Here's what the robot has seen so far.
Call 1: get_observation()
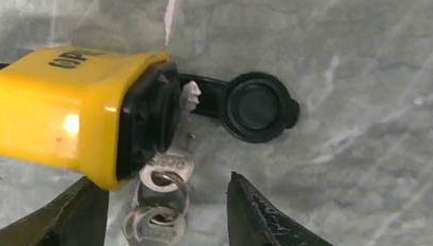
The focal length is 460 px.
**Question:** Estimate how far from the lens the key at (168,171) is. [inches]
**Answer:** 6.2 inches.

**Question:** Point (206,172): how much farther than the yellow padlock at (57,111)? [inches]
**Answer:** 2.3 inches.

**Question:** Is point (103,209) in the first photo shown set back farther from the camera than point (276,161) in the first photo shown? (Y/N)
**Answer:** N.

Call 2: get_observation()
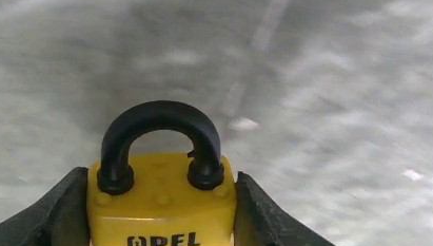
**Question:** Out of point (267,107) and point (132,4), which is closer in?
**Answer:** Point (132,4).

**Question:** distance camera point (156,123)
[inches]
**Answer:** 4.6 inches.

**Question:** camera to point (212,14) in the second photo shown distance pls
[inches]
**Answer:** 5.2 inches.

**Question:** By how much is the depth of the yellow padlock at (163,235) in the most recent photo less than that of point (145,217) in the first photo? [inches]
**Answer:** 1.1 inches.

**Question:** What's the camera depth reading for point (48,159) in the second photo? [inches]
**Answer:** 6.4 inches.

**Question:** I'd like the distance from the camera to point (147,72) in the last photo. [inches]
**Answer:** 5.6 inches.

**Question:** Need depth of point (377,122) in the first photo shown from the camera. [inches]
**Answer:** 6.0 inches.

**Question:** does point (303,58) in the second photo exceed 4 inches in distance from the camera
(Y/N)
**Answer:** Y.

